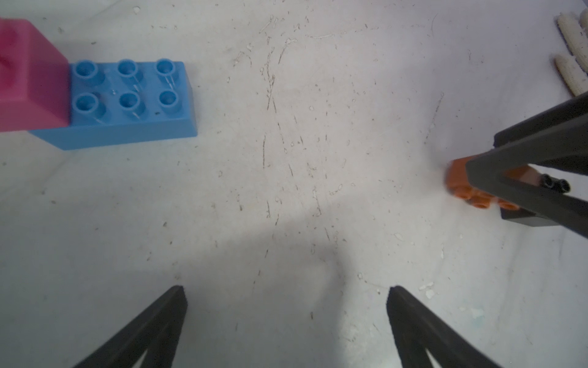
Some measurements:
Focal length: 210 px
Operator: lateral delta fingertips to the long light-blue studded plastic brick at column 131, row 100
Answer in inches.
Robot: Roughly 2.9 inches left for the long light-blue studded plastic brick at column 131, row 100.
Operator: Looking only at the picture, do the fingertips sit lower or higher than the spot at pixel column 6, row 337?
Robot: The fingertips are higher in the picture.
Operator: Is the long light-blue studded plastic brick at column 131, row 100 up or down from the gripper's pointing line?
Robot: For pointing at the long light-blue studded plastic brick at column 131, row 100, the required vertical shift in the tool frame is up.
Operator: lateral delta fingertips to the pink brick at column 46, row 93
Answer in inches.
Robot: Roughly 3.6 inches left for the pink brick at column 46, row 93.
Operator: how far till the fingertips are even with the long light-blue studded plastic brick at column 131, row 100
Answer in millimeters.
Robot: Roughly 39 millimeters ahead of the tips.
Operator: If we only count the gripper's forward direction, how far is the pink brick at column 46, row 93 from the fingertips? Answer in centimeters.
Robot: About 2.2 centimeters along the axis.
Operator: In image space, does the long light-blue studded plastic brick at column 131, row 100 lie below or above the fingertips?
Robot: The long light-blue studded plastic brick at column 131, row 100 appears above the fingertips in the photo.
